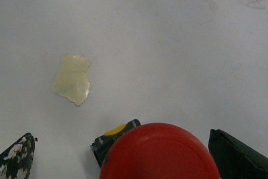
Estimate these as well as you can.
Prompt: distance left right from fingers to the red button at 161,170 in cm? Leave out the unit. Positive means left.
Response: -0.8

